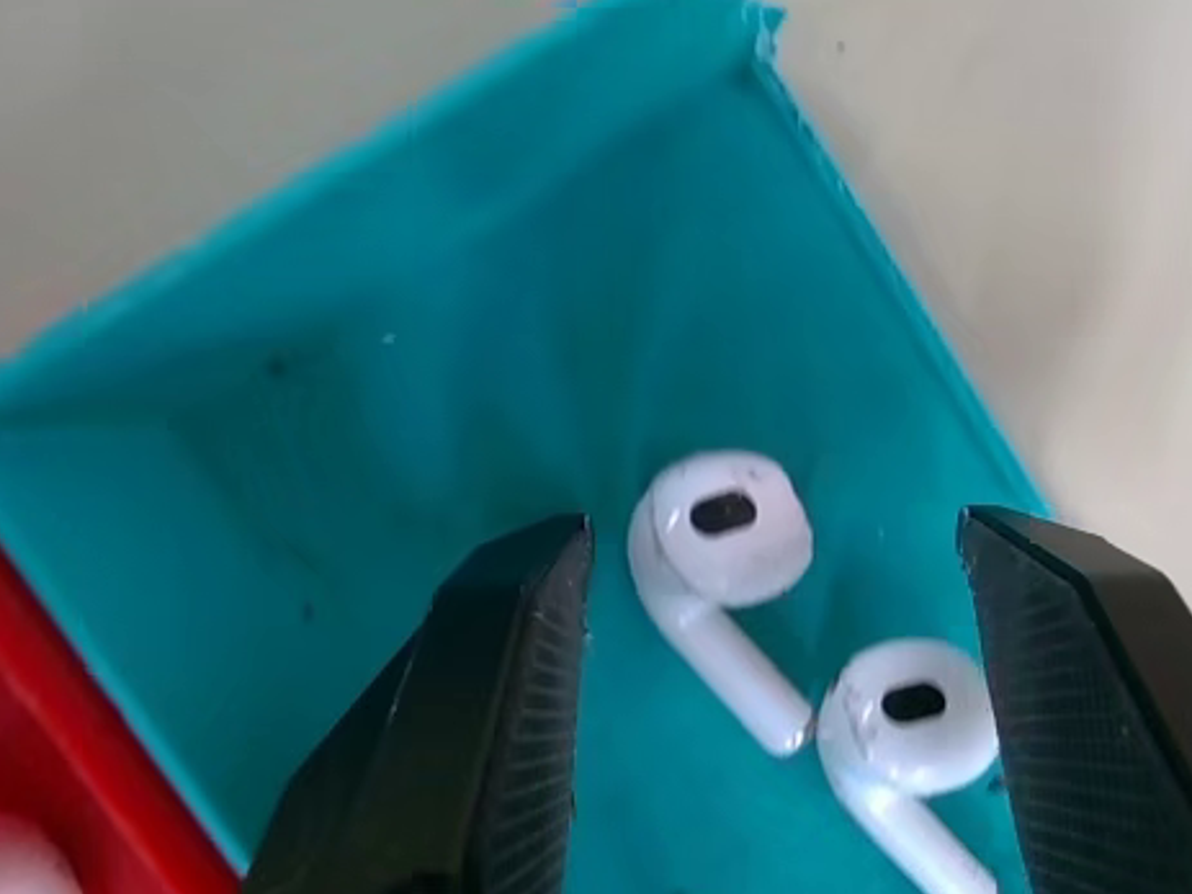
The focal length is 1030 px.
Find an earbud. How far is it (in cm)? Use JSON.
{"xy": [904, 730], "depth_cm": 10.3}
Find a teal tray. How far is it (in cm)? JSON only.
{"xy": [601, 266], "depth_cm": 11.1}
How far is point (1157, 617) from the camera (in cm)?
7.3
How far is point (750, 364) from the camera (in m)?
0.11
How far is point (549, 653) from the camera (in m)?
0.09
